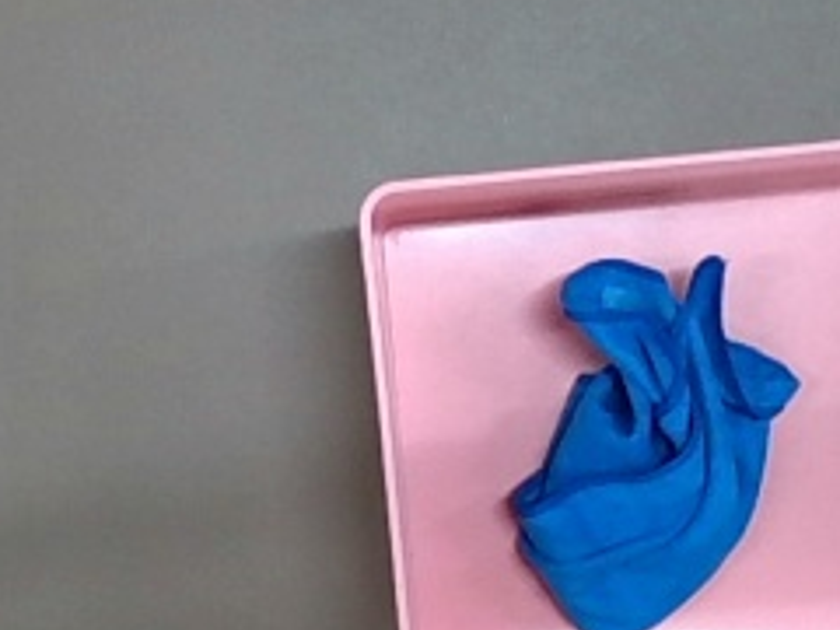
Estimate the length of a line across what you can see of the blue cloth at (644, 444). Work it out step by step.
Actual size ≈ 9.2 cm
Edge pixels: (562, 425), (762, 473)
Size in pixels = √((762 − 562)² + (473 − 425)²) = 206 px
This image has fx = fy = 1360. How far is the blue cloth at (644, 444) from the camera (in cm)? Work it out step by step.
Distance = focal length × actual size ÷ size in pixels = 1360 × 9.2 ÷ 206 = 60.7 cm
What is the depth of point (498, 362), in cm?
61.2
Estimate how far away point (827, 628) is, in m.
0.63
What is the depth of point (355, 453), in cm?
62.1
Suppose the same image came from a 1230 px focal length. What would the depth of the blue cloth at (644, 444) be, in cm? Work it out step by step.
Distance = focal length × actual size ÷ size in pixels = 1230 × 9.2 ÷ 206 = 54.9 cm
